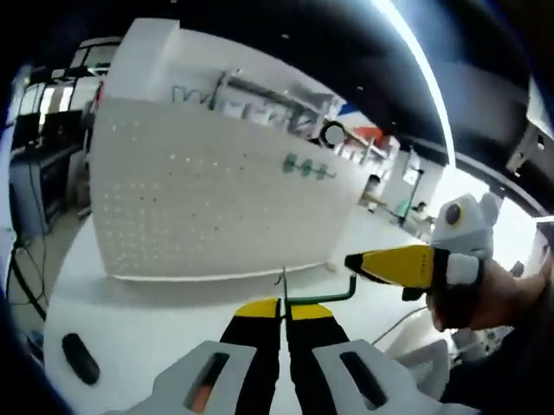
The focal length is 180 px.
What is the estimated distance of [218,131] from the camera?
281 millimetres

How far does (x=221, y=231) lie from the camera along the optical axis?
0.374 m

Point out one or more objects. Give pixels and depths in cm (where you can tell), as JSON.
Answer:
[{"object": "white tabletop", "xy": [156, 333], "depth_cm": 22.6}, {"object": "mounting plate", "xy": [208, 207], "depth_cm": 33.6}, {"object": "thin green wire hook", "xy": [325, 298]}]

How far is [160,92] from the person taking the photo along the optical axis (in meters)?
1.728

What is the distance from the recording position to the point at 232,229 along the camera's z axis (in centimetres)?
38.5

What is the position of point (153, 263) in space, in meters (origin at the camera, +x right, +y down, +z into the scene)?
(-0.273, 0.112, 0.319)

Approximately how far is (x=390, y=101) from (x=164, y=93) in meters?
3.800

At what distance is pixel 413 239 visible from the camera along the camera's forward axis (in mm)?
1488

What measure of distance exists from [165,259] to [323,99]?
124.54 inches

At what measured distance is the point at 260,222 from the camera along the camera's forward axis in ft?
1.365

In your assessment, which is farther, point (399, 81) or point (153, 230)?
point (399, 81)

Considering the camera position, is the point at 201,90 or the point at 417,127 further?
the point at 417,127

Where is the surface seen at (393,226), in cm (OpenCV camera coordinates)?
(120.6, 15.6, 169.2)

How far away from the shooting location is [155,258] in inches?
12.51

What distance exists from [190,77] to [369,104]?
330.7 cm

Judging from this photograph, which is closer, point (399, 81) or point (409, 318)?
point (409, 318)

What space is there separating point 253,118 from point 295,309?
7.459 feet

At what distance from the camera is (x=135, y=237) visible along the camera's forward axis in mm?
276
